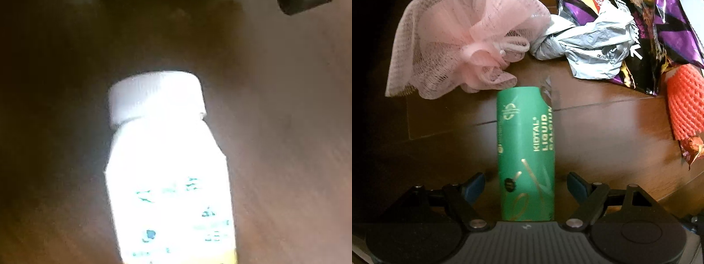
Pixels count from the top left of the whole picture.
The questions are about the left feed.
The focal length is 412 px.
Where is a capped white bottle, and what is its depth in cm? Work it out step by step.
Position in the image: (172, 231)
Opposite edges: (117, 243), (234, 228)
Size in pixels = sqrt((234 - 117)^2 + (243 - 228)^2) = 118 px
Physical size: about 4.6 cm
Depth = focal length * physical size / size in pixels = 412 * 4.6 / 118 = 16.1 cm
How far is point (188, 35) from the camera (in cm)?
19.5
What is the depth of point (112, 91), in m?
0.171
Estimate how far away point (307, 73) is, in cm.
19.7
